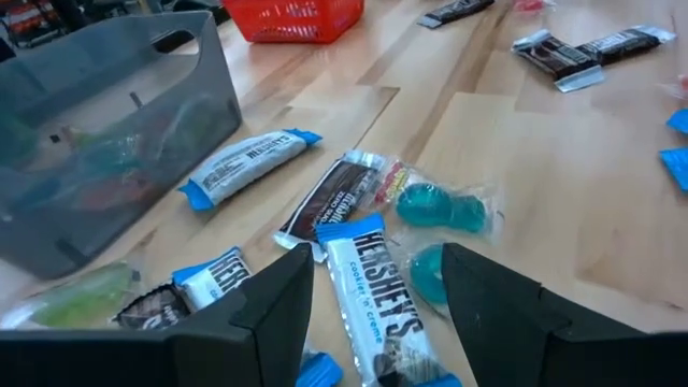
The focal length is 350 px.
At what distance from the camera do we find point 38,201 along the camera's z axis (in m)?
0.17

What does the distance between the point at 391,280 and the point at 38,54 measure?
1.041 feet

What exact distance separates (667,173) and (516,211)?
7.7cm

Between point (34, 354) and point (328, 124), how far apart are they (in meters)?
0.24

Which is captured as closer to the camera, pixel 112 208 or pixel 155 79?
pixel 112 208

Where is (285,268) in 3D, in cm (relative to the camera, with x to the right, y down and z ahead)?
(-1.5, 1.7, 8.5)

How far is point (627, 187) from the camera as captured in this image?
0.17 meters

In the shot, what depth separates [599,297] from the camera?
5.23 inches

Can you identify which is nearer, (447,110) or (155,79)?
(447,110)

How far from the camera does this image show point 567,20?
31.7cm

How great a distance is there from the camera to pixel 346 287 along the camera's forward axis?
14.5cm

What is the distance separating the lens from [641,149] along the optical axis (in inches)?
7.25

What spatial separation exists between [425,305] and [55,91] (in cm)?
34.0

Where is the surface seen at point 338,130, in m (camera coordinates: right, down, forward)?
(-0.007, -0.048, 0.252)

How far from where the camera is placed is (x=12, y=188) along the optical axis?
0.16 meters

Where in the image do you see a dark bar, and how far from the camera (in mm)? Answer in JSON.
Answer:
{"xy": [334, 198], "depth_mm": 187}

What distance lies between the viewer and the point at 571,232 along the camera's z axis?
0.510ft

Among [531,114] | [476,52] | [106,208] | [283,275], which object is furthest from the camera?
[476,52]
